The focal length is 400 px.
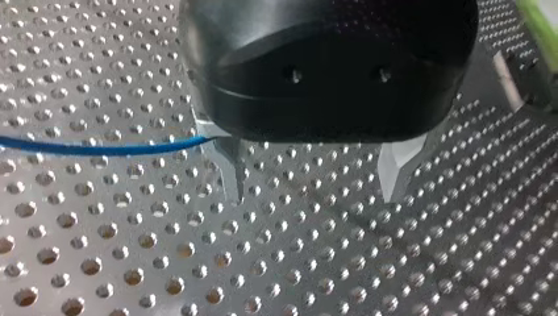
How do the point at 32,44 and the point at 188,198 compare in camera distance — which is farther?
the point at 32,44

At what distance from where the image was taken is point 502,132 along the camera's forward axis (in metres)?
0.38

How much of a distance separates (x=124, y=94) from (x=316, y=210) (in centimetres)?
14.5

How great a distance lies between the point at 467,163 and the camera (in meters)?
0.34

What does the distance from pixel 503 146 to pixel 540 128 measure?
7.8cm

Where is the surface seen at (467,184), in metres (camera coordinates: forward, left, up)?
(0.316, -0.146, -0.014)

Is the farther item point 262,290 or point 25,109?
point 25,109

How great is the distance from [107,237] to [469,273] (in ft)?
0.73

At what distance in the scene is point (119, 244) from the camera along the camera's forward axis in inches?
7.94

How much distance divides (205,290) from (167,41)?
0.20 metres

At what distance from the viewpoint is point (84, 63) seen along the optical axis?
0.27 metres

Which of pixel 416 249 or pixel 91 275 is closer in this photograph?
pixel 91 275

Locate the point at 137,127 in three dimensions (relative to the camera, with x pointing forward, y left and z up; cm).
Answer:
(25.0, 9.0, 2.5)

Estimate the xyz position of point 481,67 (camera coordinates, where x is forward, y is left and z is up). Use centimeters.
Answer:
(44.8, -22.1, 11.0)

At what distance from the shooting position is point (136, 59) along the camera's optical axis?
284 millimetres

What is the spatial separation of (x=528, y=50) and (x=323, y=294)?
479 mm

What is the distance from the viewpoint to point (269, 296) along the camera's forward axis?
21.0 centimetres

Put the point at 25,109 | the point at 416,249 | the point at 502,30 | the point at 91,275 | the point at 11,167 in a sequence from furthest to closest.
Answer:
the point at 502,30 → the point at 416,249 → the point at 25,109 → the point at 11,167 → the point at 91,275

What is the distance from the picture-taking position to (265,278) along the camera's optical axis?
215 millimetres

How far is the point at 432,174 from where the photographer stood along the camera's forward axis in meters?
0.31

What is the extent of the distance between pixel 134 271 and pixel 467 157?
27.6 cm

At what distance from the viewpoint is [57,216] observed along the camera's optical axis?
0.657 feet

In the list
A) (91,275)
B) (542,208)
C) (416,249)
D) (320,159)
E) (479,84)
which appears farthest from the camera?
(479,84)
